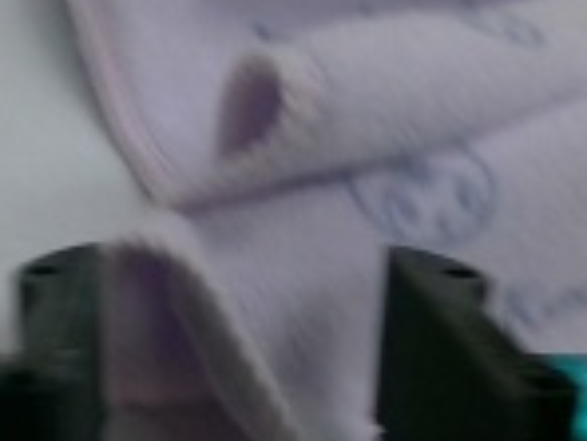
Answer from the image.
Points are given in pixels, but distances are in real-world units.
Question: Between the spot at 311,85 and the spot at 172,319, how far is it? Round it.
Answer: 4 centimeters

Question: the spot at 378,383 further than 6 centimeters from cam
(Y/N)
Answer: Y

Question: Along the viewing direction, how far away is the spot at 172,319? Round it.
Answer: 10 centimeters

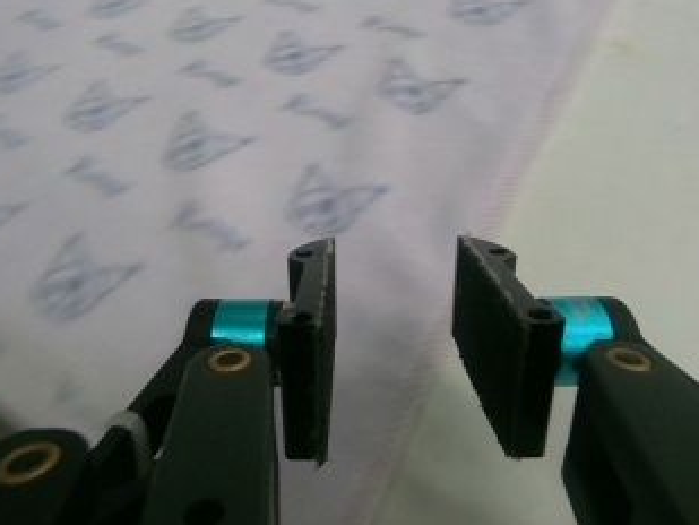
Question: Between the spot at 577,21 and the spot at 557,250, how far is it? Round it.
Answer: 11 centimeters

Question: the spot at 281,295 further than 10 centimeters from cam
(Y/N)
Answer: Y

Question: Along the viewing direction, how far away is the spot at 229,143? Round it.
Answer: 17 centimeters

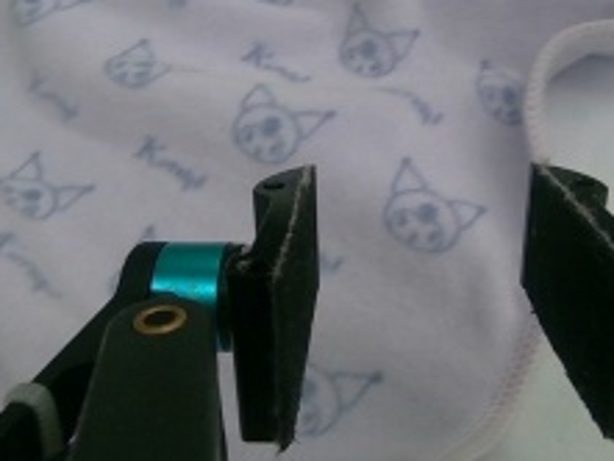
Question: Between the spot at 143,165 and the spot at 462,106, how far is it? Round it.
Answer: 11 centimeters

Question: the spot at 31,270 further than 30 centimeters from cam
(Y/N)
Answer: N

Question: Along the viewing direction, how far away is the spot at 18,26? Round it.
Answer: 23 centimeters

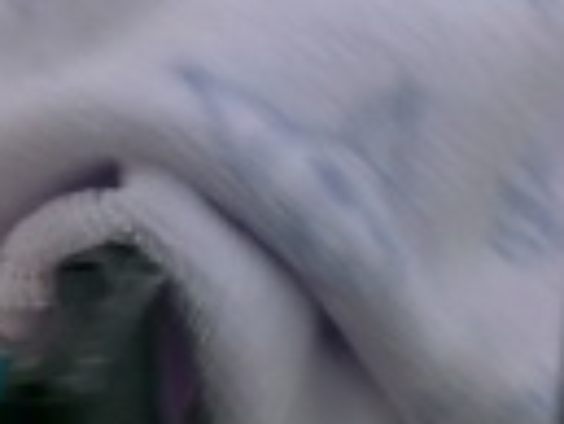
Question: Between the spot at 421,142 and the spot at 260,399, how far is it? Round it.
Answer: 5 centimeters

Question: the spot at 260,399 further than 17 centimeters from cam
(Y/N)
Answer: N

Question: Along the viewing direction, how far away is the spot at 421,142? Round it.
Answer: 14 centimeters

